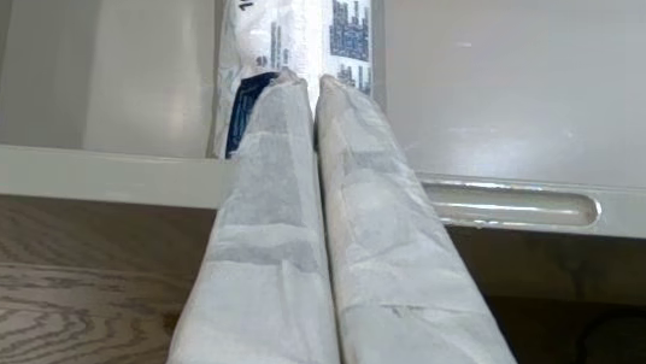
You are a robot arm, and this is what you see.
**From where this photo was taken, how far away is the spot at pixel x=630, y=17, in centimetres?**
57.8

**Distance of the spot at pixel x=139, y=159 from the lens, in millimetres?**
294

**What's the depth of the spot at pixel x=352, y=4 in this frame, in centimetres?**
51.4

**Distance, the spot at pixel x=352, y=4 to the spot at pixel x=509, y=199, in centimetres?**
24.5

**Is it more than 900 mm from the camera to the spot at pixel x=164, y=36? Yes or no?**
no

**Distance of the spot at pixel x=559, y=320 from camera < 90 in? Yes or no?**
yes

